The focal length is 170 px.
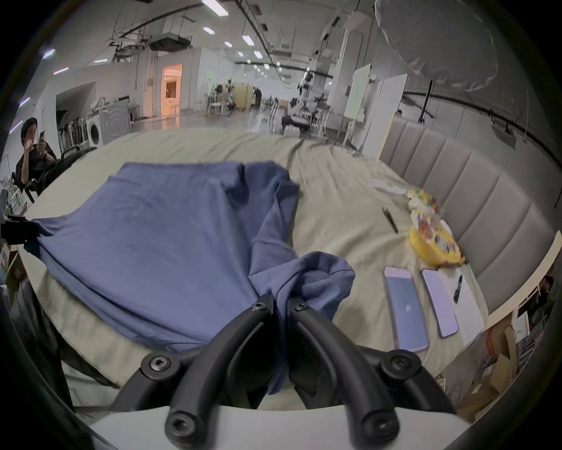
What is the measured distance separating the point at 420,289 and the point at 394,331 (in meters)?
0.125

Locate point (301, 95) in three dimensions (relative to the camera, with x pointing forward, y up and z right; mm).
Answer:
(3026, 2974, 472)

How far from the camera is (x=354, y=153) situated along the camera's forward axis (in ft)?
2.951

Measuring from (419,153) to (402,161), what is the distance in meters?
0.136

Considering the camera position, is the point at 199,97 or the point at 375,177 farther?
the point at 199,97

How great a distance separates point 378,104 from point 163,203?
3.644 metres

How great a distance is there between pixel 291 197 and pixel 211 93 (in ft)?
23.889

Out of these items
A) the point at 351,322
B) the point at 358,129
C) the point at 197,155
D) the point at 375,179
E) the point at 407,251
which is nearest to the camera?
the point at 351,322

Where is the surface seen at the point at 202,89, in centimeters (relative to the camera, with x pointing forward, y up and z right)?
(459.4, 534.6, -309.0)

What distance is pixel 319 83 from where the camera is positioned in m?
4.920

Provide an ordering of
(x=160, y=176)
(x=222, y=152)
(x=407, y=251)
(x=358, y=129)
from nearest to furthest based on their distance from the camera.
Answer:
(x=407, y=251) < (x=160, y=176) < (x=222, y=152) < (x=358, y=129)

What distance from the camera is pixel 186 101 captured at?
4.707 meters

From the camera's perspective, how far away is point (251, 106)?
5.741m

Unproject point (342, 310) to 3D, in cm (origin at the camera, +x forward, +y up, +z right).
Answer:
(20.3, -11.9, 8.5)

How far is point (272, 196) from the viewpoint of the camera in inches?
13.02

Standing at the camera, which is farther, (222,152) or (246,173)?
(222,152)

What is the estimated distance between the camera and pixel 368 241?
12.60 inches

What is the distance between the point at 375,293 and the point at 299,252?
0.146 metres

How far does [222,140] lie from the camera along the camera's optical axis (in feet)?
2.240

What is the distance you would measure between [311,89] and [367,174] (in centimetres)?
381.6

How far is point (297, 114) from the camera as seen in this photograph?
358.4 cm

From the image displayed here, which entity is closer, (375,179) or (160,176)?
(160,176)

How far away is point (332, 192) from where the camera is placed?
17.80 inches
